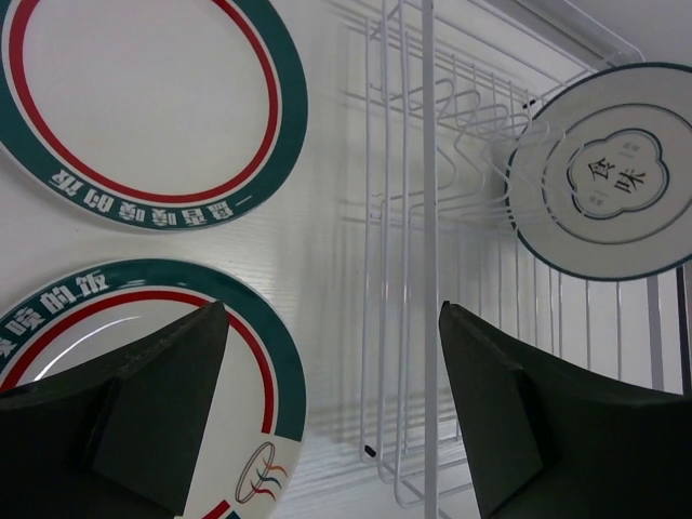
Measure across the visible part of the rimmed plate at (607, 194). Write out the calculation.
Actual size ≈ 19.8 cm
Opposite edges: (599, 74), (599, 279)
Size in pixels = 279 - 74 = 205 px
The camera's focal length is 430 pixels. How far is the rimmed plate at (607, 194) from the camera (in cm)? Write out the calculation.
Distance from the camera = focal length * actual size / size in pixels = 430 * 19.8 / 205 = 41.5 cm
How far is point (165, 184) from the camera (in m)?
0.270
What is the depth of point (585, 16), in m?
0.574
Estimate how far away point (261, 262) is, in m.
0.308
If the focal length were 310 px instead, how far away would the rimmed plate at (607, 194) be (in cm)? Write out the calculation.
Distance from the camera = focal length * actual size / size in pixels = 310 * 19.8 / 205 = 29.9 cm
